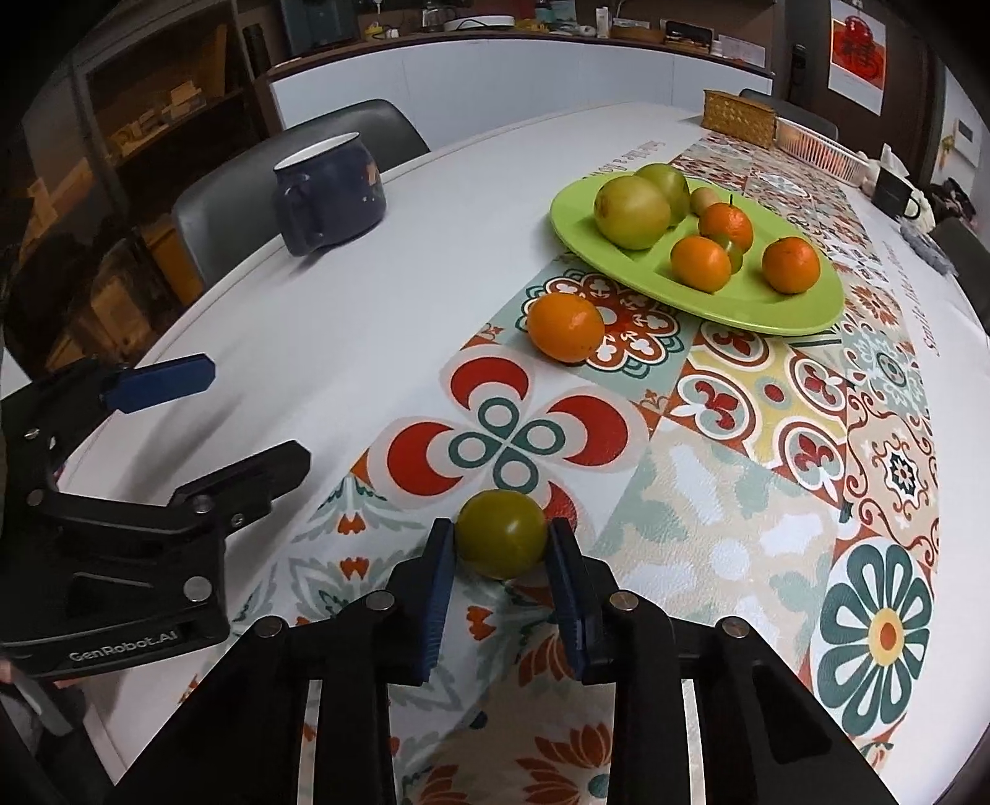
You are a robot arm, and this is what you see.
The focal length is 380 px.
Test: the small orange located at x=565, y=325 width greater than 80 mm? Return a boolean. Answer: false
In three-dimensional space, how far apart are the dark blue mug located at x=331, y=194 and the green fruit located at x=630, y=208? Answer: 218 mm
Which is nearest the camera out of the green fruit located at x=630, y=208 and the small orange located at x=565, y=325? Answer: the small orange
